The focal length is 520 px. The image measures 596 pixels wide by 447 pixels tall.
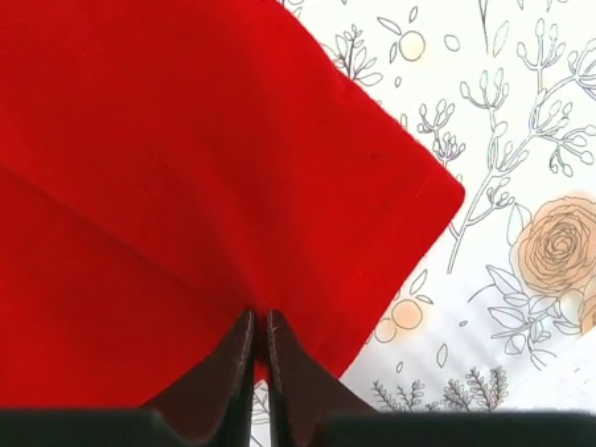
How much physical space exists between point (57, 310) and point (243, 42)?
102 mm

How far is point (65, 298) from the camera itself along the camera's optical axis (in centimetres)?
16.1

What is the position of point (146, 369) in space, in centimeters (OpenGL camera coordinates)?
(-5.2, -5.0, -17.1)

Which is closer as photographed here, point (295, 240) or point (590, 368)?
point (295, 240)

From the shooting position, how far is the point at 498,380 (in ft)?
0.695

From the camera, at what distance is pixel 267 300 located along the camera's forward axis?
6.67 inches

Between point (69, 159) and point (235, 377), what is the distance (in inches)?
3.72

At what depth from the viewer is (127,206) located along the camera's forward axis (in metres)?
0.158

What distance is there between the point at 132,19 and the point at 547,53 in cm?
13.7

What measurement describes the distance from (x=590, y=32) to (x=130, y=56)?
0.501 ft

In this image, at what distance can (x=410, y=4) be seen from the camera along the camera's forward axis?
17.0 centimetres

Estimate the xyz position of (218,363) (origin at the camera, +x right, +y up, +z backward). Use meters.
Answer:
(-0.016, -0.027, -0.100)

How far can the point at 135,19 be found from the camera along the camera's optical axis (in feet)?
0.480

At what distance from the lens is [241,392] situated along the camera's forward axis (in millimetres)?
86

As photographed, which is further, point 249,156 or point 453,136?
point 453,136

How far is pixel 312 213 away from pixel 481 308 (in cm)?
8.3

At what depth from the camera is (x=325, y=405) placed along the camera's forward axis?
80 millimetres

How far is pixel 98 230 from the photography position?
0.158m

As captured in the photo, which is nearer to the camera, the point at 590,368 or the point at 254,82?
the point at 254,82

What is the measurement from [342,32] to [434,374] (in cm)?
13.1

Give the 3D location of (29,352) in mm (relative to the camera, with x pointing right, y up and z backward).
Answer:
(-88, -42, -162)
